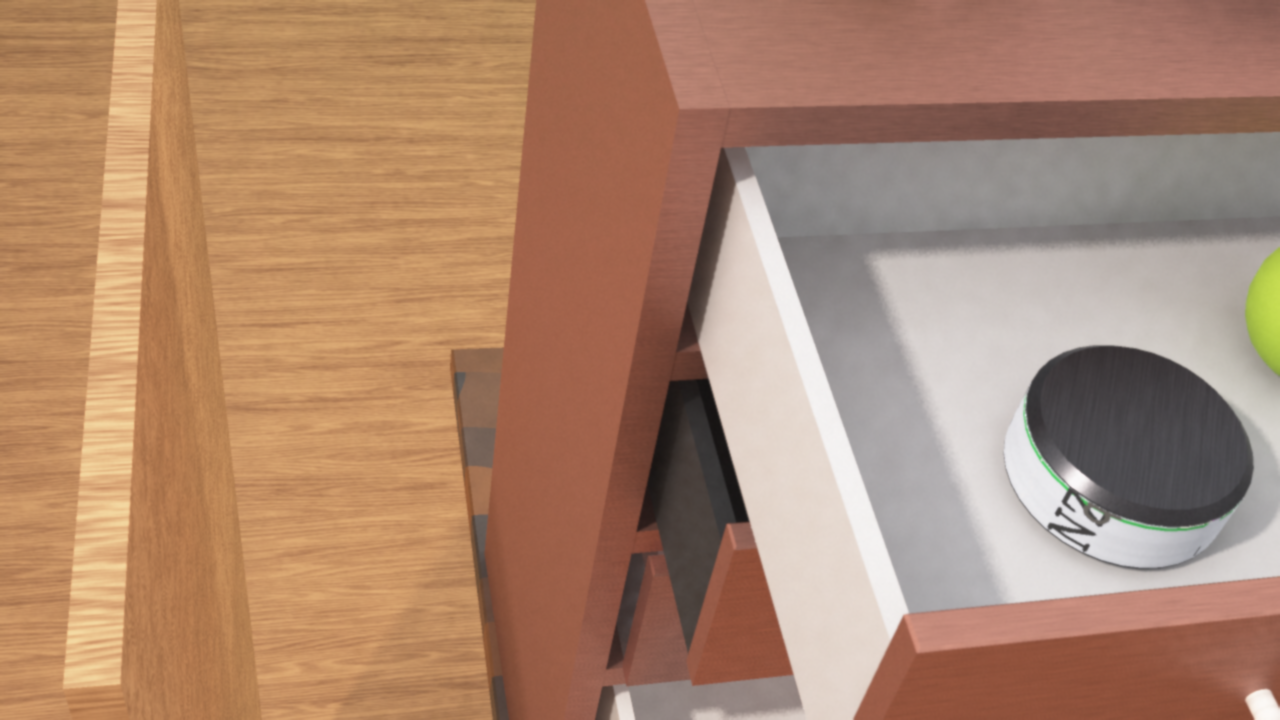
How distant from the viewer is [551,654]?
843 mm

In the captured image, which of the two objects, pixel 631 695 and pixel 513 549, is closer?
pixel 631 695

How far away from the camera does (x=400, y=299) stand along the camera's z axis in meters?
2.54

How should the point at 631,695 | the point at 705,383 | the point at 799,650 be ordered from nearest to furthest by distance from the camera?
the point at 799,650, the point at 705,383, the point at 631,695

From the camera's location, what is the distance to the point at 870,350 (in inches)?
24.01

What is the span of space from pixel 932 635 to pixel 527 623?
0.56 m

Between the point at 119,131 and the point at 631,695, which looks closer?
the point at 119,131

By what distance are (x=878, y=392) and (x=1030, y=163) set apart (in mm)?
129

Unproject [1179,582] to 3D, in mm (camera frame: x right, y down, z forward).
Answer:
(197, 81, 552)

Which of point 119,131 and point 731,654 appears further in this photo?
point 119,131

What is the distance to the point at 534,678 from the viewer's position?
91.4cm

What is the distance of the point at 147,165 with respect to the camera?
2.433ft

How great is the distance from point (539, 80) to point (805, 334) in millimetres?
324

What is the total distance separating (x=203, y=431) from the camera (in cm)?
102.4

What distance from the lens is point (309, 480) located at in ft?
7.45

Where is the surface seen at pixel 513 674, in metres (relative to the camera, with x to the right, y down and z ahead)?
(-0.084, 0.209, 1.010)

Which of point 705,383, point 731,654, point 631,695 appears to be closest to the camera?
point 731,654

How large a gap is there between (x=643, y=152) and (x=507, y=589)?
0.52 metres

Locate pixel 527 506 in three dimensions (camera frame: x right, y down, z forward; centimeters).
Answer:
(-6.7, 8.7, 90.1)

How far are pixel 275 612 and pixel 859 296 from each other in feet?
5.40

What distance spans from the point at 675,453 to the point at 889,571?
8.80 inches

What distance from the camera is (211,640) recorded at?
1.01m

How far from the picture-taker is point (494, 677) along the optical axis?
1.07 metres
